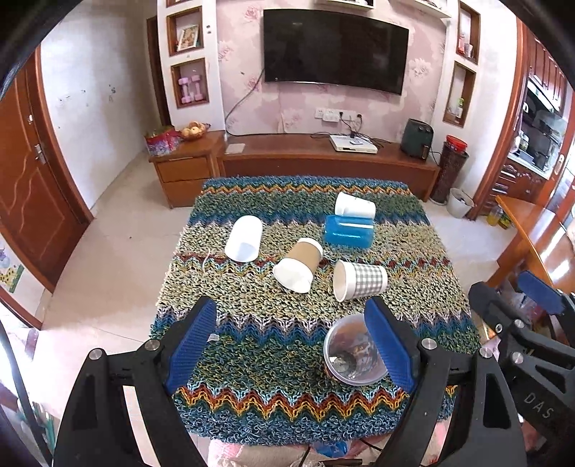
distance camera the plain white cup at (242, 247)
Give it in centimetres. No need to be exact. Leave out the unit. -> 42
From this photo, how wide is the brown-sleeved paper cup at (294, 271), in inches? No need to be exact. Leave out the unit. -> 2
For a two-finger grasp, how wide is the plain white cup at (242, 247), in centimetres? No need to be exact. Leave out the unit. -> 6
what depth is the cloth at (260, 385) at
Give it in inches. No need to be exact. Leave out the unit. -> 11
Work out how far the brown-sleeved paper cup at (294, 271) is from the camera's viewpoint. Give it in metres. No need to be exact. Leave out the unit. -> 0.36
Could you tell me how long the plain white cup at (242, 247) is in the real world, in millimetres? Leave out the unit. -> 102
